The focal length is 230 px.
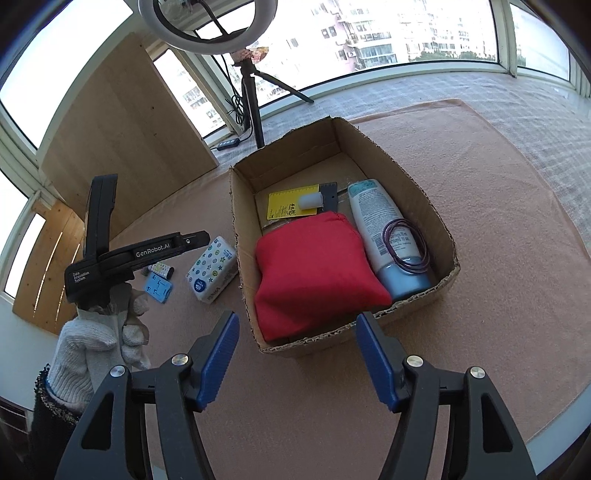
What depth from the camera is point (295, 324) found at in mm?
173

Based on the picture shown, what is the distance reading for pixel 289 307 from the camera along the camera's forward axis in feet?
0.571

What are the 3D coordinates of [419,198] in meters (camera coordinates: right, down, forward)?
(0.107, -0.051, 0.175)

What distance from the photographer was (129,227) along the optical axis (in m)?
0.554

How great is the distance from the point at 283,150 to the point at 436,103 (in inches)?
12.82

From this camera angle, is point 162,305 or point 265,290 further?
point 162,305

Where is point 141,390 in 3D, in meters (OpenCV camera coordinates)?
(-0.054, 0.047, 0.055)

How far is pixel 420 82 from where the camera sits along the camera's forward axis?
36.6 cm

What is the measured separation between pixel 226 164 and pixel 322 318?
41.2 cm

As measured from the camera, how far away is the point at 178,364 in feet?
0.222

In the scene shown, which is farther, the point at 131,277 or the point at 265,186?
the point at 265,186

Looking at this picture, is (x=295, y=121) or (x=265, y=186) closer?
(x=265, y=186)

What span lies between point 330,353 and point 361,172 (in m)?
0.225

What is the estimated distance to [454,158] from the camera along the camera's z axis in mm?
240

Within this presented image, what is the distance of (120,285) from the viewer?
18.0cm

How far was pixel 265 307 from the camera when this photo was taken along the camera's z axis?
0.585 ft

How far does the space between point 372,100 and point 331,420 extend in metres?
0.544

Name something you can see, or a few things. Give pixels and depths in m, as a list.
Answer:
- pinkish mat (462, 314): 0.164 m
- yellow card (292, 205): 0.294 m
- small white cap (309, 201): 0.271 m
- red fabric pouch (314, 277): 0.175 m
- open cardboard box (425, 199): 0.165 m
